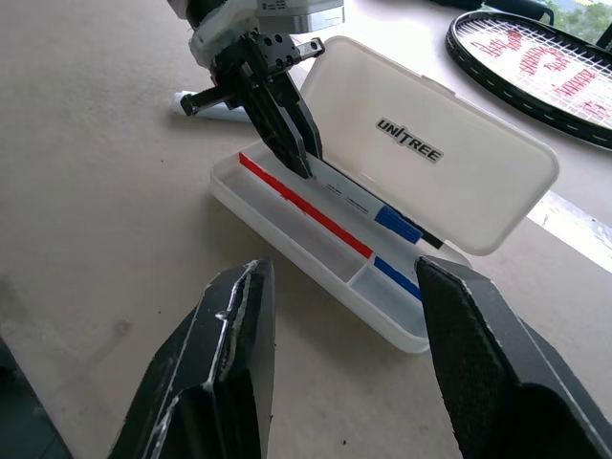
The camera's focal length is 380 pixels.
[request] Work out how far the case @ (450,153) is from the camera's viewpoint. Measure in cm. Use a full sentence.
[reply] The camera is separated from the case @ (450,153) by 27.0 centimeters.
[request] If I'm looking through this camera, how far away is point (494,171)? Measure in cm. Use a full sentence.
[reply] The picture puts point (494,171) at a depth of 26.0 centimeters.
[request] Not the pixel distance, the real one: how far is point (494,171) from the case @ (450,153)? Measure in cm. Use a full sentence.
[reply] From point (494,171) to the case @ (450,153) it is 3.2 centimeters.
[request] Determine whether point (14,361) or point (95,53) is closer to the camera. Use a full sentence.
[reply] Looking at point (14,361) and point (95,53), the camera sits closer to point (14,361).
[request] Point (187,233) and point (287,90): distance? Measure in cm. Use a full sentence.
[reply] The distance of point (187,233) from point (287,90) is about 12.2 centimeters.
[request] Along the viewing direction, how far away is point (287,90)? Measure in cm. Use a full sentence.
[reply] The camera sees point (287,90) at a depth of 26.4 centimeters.
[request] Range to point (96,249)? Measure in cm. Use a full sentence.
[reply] The estimated depth of point (96,249) from the camera is 24.0 centimeters.
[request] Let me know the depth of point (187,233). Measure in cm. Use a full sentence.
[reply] Point (187,233) appears at a camera distance of 25.7 centimeters.
